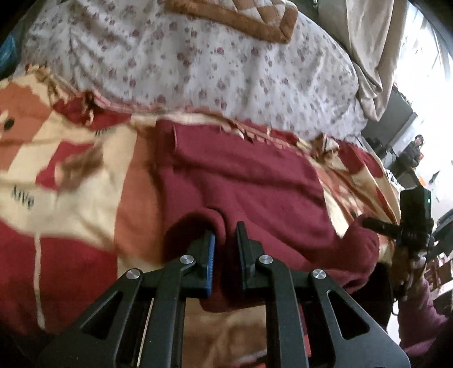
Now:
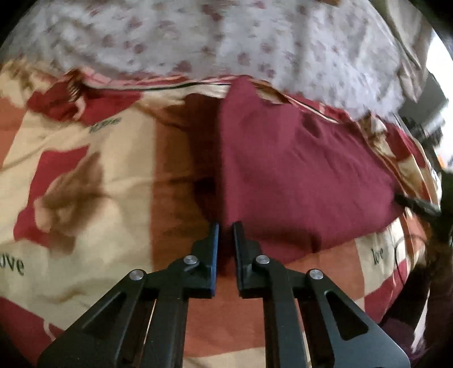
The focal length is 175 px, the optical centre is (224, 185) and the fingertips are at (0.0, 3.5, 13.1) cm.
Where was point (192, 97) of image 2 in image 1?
[162, 122]
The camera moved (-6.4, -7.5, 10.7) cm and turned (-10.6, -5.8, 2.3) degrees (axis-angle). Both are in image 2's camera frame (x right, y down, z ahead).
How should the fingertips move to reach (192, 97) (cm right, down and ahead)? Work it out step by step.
Match in image 1: (162, 122)
Lens distortion: too large to triangulate
Estimated depth ≈ 21.7 cm
Right of the camera ≈ -4.4 cm
Down from the camera ≈ -12.1 cm
From the fingertips = (right, down, depth) − fingertips = (-4.4, -12.1, 21.7) − (0.0, 3.5, 13.1) = (-4.4, -15.6, 8.6) cm
If I closed now, would that point be between the fingertips? no
